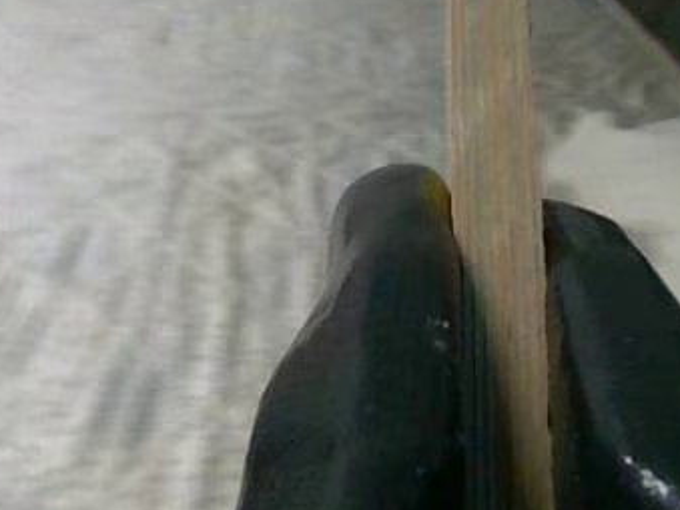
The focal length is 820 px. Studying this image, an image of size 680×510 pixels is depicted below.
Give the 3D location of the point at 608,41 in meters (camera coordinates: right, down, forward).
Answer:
(0.382, -0.303, 1.113)

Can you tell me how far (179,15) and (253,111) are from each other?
1.095ft

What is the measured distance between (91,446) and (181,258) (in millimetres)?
203

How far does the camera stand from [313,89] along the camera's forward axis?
989 millimetres

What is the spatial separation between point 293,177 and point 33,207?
242 mm

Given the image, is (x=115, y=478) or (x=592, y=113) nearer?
(x=115, y=478)

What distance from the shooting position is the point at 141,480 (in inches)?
21.44

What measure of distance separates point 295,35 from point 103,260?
522 millimetres

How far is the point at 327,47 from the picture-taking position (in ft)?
3.583

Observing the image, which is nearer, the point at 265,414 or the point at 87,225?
the point at 265,414

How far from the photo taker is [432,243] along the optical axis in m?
0.077

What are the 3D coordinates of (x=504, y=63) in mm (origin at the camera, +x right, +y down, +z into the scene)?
(17, -20, 82)

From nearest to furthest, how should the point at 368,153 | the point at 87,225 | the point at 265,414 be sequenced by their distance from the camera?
the point at 265,414
the point at 87,225
the point at 368,153

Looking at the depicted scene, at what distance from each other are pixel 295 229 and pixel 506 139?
2.241 ft

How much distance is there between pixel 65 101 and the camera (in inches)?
37.85

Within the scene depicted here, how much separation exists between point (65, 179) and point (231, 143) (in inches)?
6.63

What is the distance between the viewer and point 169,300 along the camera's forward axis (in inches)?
26.92

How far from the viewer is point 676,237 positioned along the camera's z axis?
526 mm

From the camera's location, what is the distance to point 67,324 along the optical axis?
661 mm

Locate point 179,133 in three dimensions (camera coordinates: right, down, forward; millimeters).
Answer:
(-173, -133, 901)

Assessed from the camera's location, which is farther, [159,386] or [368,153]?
[368,153]

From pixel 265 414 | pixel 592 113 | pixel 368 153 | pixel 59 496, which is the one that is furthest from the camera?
pixel 592 113

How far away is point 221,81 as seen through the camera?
1.003 metres
